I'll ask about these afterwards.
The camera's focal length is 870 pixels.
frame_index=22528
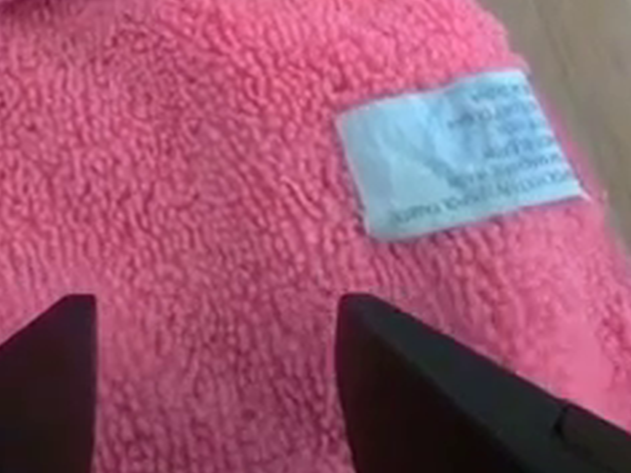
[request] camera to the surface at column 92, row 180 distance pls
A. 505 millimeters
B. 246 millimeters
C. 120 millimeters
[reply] C
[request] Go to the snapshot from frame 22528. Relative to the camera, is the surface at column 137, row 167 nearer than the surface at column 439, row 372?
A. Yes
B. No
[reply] B
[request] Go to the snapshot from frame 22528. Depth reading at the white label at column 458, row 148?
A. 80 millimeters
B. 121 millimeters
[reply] B
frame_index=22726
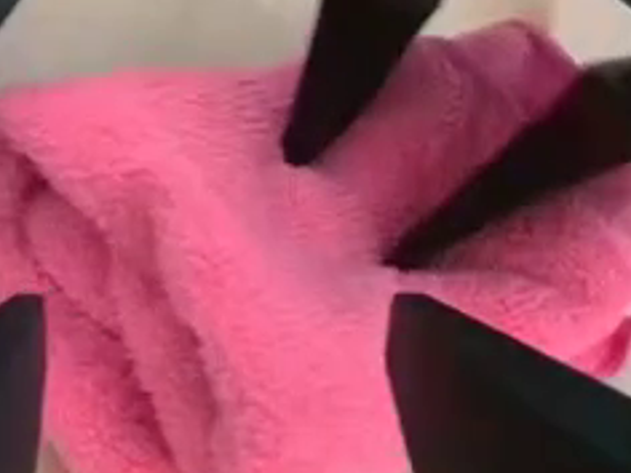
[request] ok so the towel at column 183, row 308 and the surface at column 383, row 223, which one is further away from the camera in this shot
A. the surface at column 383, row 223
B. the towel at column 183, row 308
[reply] A
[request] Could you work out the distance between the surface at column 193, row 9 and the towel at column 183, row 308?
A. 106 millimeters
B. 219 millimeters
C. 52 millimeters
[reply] A
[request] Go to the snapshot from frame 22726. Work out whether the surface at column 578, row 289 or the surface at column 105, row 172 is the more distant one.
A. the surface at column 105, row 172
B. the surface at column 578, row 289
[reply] B
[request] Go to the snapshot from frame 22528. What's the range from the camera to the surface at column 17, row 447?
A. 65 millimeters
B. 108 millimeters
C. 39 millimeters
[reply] A
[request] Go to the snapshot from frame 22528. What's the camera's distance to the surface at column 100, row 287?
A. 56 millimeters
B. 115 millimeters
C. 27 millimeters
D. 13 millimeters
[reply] B
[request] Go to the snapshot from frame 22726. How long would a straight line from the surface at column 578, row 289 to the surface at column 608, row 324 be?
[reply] 12 millimeters
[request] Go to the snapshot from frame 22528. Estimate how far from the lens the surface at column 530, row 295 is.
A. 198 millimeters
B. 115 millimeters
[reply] B
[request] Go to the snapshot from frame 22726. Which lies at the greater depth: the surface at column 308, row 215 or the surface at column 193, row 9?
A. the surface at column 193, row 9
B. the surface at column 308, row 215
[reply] A
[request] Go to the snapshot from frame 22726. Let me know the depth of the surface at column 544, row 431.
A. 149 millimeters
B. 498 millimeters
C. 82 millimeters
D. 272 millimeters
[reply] C
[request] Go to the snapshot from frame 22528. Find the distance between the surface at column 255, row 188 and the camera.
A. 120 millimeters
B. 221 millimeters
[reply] A
